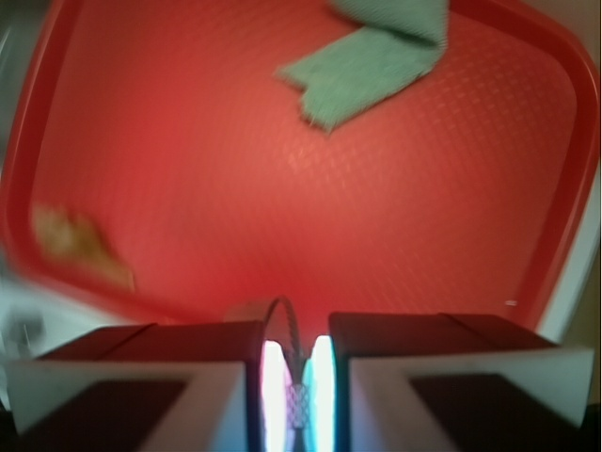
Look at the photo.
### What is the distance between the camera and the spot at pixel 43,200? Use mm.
223 mm

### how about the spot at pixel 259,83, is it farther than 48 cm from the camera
nope

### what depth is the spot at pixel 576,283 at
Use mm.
219 mm

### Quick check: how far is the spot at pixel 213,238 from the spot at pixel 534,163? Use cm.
23.9 cm

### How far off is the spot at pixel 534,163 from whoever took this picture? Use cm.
21.2 cm

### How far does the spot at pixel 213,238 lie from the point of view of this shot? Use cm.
22.3 cm

